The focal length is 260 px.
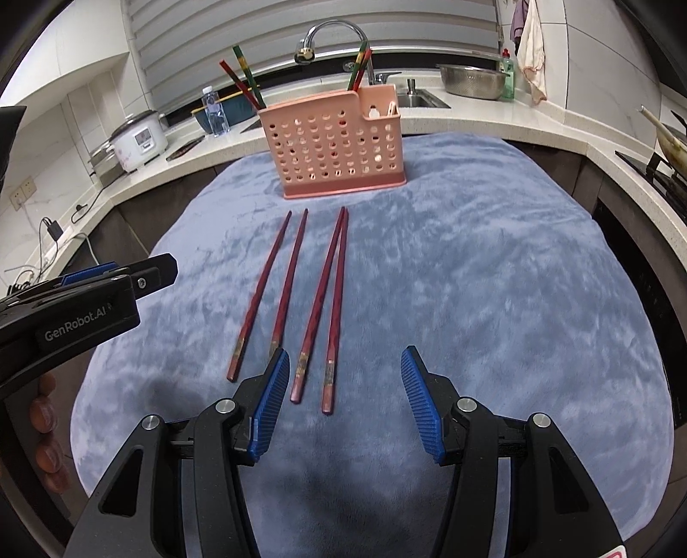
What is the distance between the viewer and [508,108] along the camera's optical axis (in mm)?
551

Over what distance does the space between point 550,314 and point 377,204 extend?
0.234 m

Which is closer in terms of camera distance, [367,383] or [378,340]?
[367,383]

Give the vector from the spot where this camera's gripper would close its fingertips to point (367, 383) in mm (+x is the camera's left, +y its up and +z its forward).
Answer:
(-14, -31, 51)

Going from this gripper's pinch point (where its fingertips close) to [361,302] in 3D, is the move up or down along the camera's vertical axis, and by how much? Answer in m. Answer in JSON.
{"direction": "up", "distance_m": 0.025}

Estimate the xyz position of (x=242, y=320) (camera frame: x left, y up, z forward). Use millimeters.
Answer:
(97, -30, 238)

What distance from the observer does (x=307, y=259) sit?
0.908 ft

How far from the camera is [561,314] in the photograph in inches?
6.85

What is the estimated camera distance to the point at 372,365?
18.9 centimetres

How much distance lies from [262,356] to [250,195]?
0.319 meters

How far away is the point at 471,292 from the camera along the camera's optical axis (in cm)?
21.3

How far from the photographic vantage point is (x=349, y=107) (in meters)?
0.271

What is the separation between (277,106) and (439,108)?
0.455 metres

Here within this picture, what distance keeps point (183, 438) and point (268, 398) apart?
0.034 meters

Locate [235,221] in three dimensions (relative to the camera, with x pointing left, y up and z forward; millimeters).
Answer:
(164, 101, 367)

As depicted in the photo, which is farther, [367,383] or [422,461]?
[367,383]

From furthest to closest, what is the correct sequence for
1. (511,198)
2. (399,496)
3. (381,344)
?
(511,198)
(381,344)
(399,496)

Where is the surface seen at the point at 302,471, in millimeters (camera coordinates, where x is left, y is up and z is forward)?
(28, -119, 143)

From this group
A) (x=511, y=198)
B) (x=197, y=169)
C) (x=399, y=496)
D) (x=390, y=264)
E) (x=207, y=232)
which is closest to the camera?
(x=399, y=496)

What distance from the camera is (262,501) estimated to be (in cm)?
12.9

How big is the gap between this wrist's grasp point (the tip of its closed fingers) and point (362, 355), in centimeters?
7.0

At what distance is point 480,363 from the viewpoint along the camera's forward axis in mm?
171

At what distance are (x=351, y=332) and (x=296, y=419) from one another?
8.0 centimetres

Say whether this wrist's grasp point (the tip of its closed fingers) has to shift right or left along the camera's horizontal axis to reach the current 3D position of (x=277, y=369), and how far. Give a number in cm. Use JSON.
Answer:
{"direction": "left", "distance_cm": 2.9}

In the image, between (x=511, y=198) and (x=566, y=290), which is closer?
(x=566, y=290)

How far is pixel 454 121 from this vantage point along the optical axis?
1.497 feet

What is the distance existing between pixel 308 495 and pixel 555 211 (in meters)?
0.411
